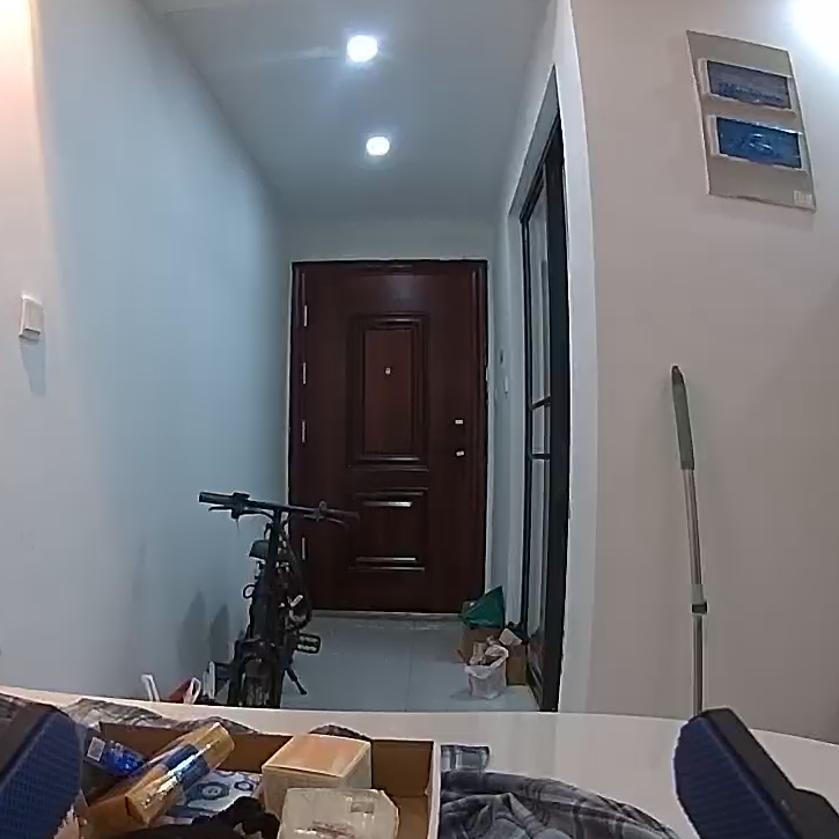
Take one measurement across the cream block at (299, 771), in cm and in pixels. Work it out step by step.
True span: about 6.8 cm
Edge pixels: (260, 784), (371, 749)
Span in pixels = sqrt((371 - 260)^2 + (784 - 749)^2) = 116 px
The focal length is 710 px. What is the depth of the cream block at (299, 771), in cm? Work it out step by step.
Depth = focal length * true span / span in pixels = 710 * 6.8 / 116 = 41.6 cm
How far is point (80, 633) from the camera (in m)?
1.679
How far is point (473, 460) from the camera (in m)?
4.234
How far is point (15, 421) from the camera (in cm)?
137.2
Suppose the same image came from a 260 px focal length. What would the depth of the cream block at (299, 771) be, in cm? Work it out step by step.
Depth = focal length * true span / span in pixels = 260 * 6.8 / 116 = 15.2 cm
